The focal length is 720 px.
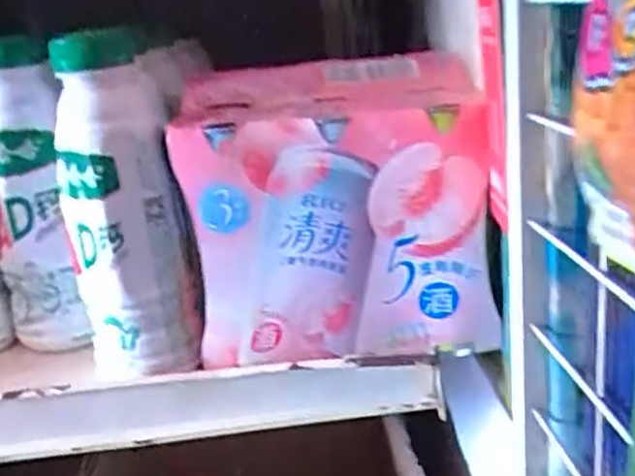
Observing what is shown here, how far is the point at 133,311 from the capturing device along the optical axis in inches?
15.61

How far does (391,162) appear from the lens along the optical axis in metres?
0.371

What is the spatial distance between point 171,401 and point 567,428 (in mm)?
215

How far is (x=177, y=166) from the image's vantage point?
1.243 feet

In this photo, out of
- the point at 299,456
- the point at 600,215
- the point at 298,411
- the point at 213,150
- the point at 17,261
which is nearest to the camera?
the point at 600,215

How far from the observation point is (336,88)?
0.425 meters

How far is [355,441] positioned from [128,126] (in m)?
0.413

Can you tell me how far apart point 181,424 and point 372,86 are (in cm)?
22.1

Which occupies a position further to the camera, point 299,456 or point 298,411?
point 299,456

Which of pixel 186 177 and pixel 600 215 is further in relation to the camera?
pixel 186 177

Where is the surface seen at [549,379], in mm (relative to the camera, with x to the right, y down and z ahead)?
(106, 65, 327)

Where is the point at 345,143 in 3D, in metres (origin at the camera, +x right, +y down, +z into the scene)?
(0.014, -0.047, 0.365)

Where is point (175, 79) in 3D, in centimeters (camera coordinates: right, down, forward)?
(-8.5, -9.6, 44.6)

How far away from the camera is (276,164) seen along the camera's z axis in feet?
1.214

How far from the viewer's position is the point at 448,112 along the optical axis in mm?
358

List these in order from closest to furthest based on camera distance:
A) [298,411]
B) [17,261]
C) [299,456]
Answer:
1. [298,411]
2. [17,261]
3. [299,456]

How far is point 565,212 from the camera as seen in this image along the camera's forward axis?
0.963 feet

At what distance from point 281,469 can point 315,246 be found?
405 millimetres

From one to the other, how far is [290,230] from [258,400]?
102 mm

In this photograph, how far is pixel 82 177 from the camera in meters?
0.375

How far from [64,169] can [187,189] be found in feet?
0.203

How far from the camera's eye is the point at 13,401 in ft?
1.351
